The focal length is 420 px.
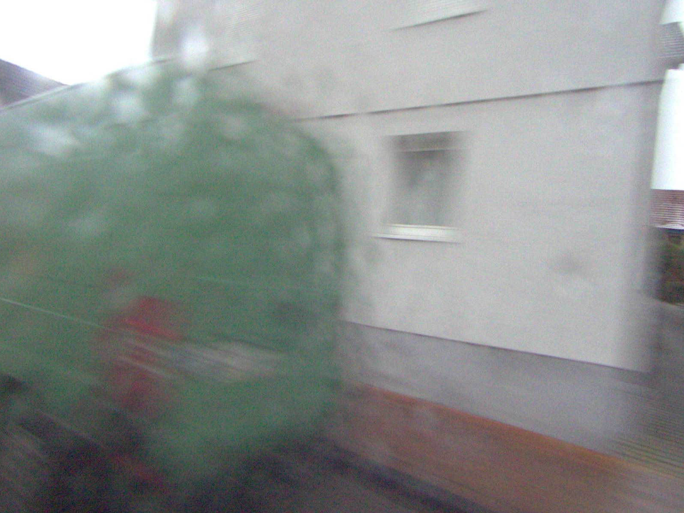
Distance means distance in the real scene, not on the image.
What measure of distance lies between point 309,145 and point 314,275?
792 millimetres

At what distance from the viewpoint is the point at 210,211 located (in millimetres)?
1999

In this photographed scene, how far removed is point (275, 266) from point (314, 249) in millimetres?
378

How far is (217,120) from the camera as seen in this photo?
205 centimetres

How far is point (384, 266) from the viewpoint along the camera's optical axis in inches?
212

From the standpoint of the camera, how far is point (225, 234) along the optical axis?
208cm

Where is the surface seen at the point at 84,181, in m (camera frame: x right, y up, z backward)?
(-1.28, 0.36, -2.04)

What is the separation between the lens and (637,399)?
15.1 feet

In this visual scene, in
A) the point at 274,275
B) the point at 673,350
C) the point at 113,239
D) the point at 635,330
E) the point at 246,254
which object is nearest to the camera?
the point at 113,239

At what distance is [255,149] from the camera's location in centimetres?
228

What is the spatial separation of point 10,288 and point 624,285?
4939mm

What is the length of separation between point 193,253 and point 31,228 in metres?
1.02

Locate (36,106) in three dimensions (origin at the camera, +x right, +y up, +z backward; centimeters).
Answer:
(-195, 92, -261)

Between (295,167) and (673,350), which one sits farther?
(673,350)

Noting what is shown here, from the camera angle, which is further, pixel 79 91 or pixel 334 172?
pixel 334 172

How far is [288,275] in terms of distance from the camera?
2455mm

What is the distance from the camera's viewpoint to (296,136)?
257 centimetres

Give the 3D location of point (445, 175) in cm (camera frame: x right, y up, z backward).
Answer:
(133, 100, -557)

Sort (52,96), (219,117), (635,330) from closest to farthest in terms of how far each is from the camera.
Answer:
(219,117), (52,96), (635,330)

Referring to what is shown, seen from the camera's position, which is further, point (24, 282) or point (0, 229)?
point (0, 229)

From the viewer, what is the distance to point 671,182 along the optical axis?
4.07 metres

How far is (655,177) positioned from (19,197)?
204 inches

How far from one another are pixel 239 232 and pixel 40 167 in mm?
1243
